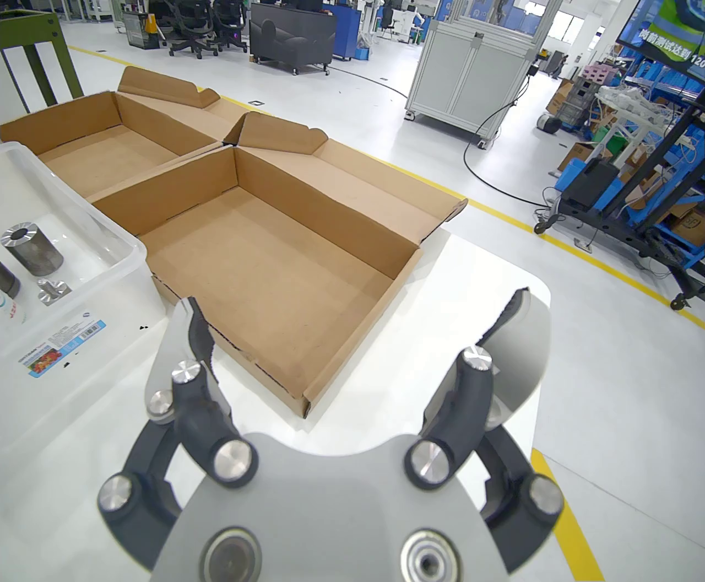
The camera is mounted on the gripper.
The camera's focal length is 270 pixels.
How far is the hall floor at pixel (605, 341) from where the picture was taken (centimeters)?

118

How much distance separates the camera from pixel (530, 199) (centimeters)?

198

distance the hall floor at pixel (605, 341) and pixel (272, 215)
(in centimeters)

161

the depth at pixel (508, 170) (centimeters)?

227

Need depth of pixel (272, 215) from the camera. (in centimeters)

41

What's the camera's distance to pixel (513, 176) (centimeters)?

219

